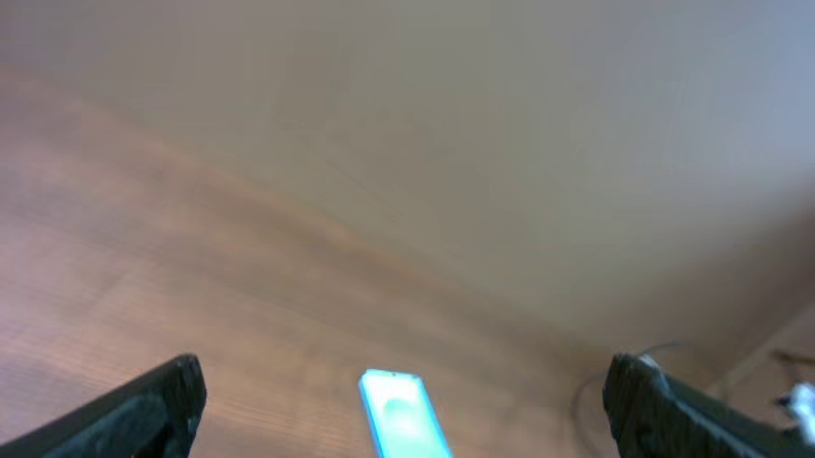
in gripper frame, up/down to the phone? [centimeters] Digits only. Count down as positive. +24.1
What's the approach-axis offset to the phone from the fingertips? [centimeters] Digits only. 17.6
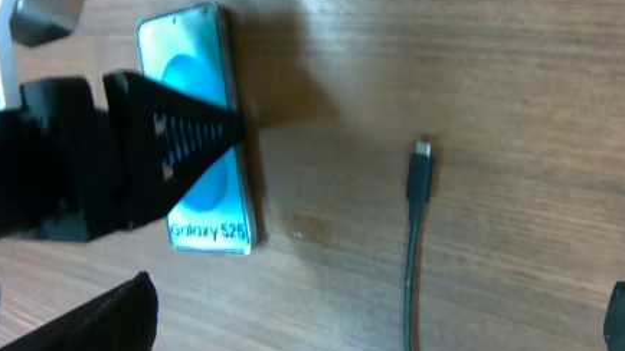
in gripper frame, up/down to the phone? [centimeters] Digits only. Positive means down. -0.9
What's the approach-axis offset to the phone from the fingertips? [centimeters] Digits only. 19.6
